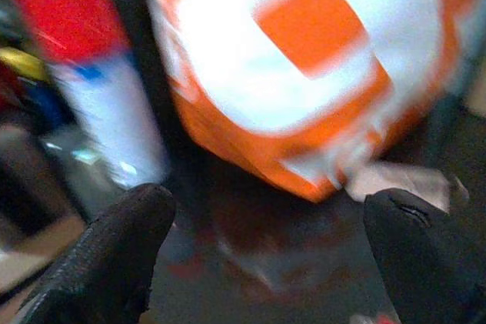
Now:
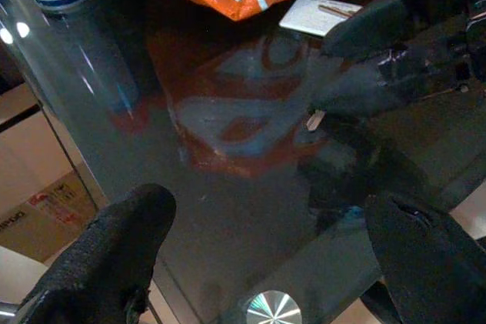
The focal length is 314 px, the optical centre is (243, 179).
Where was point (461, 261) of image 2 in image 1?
on the gripper
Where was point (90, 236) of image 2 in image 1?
on the gripper
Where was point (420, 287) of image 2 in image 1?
on the gripper
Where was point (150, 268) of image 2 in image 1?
on the gripper
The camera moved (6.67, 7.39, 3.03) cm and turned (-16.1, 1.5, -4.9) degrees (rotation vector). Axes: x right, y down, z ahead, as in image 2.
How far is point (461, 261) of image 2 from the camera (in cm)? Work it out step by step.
In image 1: it moves with the camera, so can't triangulate
Estimated depth ≈ 6.2 cm
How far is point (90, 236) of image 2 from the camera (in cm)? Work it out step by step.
In image 1: it moves with the camera, so can't triangulate
Estimated depth ≈ 6.8 cm
